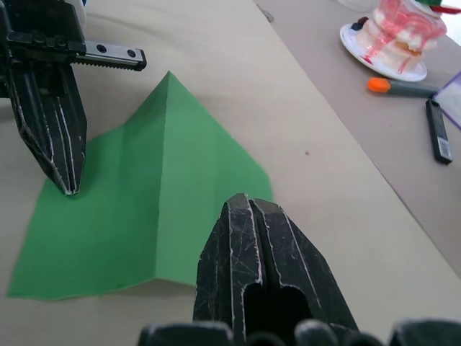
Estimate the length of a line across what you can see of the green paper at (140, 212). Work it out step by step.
Actual size ~ 13.4 cm
Opposite edges: (50, 298), (226, 132)
Apparent size = sqrt((226 - 50)**2 + (298 - 132)**2) = 242 px
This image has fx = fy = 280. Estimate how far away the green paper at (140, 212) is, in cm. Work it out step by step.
Distance from the camera = focal length * actual size / apparent size = 280 * 13.4 / 242 = 15.5 cm
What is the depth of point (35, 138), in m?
0.14
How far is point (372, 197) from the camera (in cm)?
21.9
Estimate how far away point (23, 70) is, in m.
0.14
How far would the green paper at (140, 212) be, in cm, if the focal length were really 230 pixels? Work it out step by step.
Distance from the camera = focal length * actual size / apparent size = 230 * 13.4 / 242 = 12.7 cm
